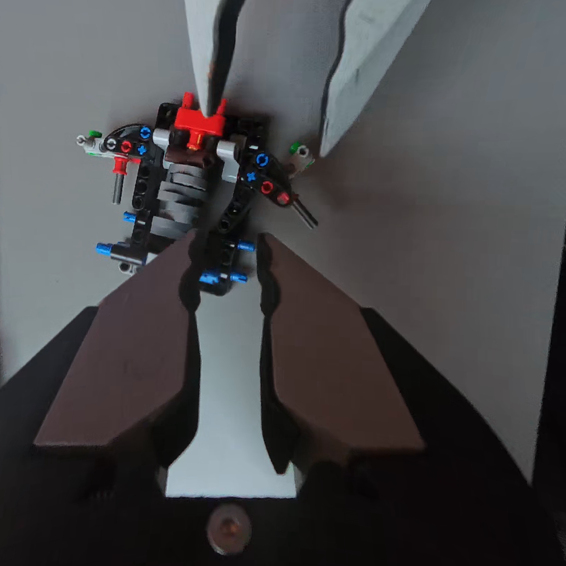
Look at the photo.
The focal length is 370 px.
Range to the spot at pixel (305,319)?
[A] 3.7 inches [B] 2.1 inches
[A]
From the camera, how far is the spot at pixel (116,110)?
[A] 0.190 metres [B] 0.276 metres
[A]
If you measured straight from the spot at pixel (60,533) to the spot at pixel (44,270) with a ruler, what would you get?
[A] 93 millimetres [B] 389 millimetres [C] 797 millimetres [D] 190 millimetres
[D]
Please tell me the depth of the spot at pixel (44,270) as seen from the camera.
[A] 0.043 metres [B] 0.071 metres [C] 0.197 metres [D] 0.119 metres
[C]
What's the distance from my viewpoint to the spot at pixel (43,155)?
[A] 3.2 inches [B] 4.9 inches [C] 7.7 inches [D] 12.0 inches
[C]
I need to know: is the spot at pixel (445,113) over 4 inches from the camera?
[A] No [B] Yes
[B]
